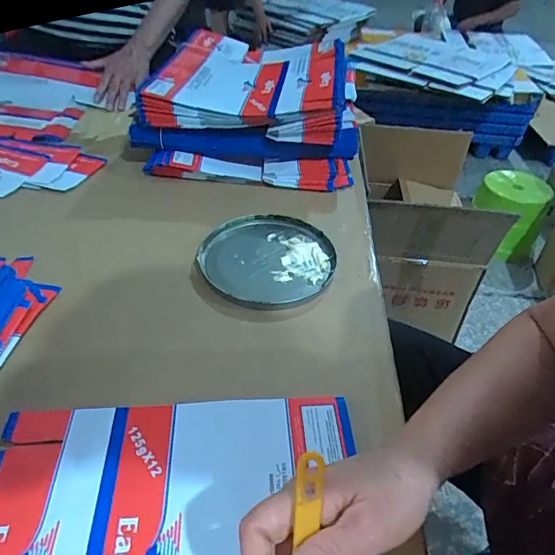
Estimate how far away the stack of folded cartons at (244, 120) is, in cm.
77.5
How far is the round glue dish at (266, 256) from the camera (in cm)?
56.5
